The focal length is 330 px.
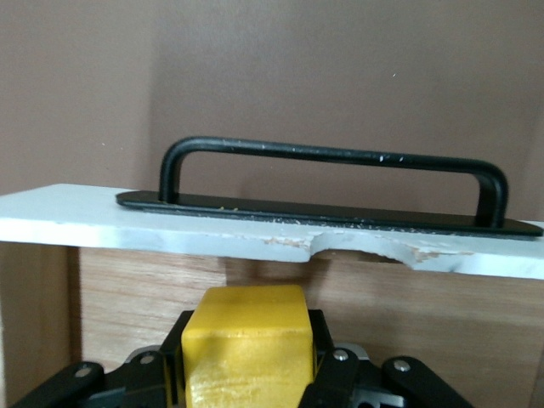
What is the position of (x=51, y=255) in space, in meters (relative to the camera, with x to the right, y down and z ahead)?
(-0.120, 0.027, 0.176)

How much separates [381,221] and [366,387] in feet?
0.239

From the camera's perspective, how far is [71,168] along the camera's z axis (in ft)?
0.999

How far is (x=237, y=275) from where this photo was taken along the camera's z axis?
0.199 metres

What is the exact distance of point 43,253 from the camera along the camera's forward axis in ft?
0.557

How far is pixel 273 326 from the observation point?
12.4cm

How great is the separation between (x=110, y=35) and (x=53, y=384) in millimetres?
280

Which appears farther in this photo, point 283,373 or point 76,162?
point 76,162

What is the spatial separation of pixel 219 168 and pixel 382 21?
0.192 m

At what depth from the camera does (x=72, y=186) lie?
7.54 inches

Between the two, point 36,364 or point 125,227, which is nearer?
point 125,227

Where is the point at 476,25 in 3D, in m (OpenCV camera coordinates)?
(0.176, -0.157, 0.283)

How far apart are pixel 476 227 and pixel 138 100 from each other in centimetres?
27.8

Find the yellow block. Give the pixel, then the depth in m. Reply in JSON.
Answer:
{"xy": [246, 341], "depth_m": 0.121}

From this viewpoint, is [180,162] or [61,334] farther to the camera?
[61,334]

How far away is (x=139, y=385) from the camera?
9.7 cm

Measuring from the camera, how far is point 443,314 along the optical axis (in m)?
0.208

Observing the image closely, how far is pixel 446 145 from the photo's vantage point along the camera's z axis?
1.006 feet
